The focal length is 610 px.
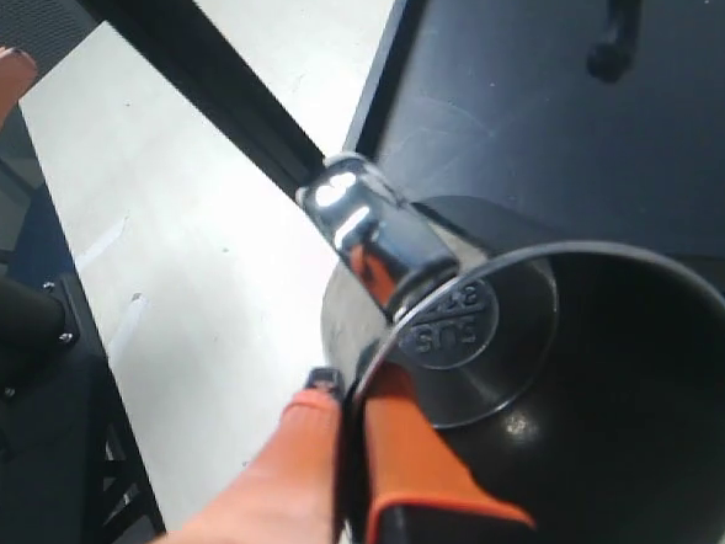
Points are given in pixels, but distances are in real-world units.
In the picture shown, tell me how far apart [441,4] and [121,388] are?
40.5 cm

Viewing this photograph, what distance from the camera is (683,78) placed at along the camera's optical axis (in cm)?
23.5

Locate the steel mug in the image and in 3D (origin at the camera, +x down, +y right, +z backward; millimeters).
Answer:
(532, 387), at (31, 46, -168)

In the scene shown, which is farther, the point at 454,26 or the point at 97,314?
the point at 97,314

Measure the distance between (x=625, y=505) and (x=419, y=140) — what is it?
183 millimetres

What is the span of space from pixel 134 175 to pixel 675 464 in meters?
0.623

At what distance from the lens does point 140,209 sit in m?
0.621

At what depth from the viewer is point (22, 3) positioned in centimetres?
121.9

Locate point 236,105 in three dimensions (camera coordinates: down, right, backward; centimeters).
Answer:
(-5.3, -4.0, -19.0)

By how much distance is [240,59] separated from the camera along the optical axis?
0.611ft

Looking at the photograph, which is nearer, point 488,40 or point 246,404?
point 488,40

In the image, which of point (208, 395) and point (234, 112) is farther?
point (208, 395)

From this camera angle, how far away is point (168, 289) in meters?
0.550

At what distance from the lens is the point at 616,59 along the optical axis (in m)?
0.251

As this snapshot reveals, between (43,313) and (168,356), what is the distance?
125 millimetres

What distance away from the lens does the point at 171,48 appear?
0.166m

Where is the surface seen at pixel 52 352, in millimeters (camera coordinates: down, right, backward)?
(72, -276, -546)

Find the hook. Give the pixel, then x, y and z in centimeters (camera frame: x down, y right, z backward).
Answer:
(617,30), at (-10.2, 10.8, -25.6)

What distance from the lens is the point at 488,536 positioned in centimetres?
6.6
